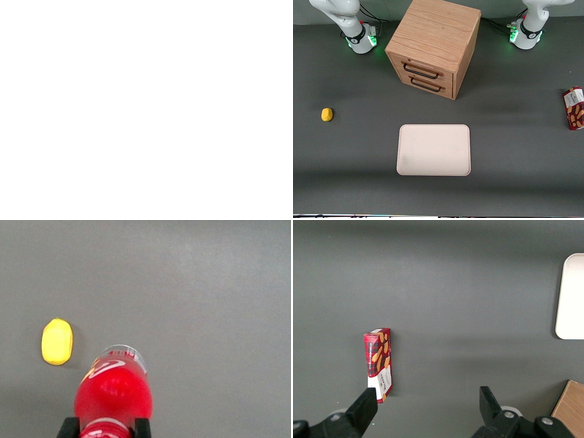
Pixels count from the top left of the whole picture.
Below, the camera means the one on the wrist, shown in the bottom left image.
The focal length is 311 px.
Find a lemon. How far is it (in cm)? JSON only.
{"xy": [56, 341], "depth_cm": 52.2}
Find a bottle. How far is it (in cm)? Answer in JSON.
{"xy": [111, 395], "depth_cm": 16.9}
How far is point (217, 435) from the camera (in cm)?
57.1
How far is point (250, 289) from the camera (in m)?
0.55
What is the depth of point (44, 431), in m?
0.57
